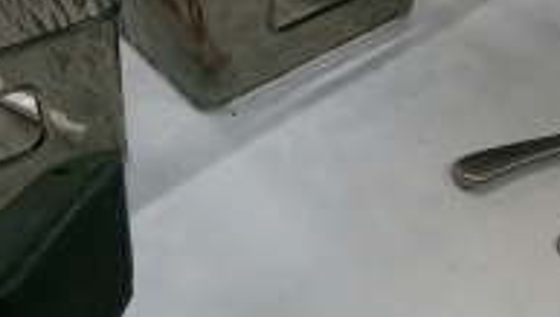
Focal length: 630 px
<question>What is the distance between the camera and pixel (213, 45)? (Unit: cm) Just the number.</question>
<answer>25.8</answer>
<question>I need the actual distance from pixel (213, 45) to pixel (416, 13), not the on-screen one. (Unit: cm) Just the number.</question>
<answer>15.0</answer>
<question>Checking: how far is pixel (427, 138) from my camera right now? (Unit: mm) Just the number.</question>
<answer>291</answer>
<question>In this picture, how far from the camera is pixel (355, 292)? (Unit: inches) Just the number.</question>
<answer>9.2</answer>
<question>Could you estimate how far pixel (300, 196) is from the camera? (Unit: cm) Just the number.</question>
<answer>26.1</answer>
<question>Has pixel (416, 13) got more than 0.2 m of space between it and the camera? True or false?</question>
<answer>true</answer>
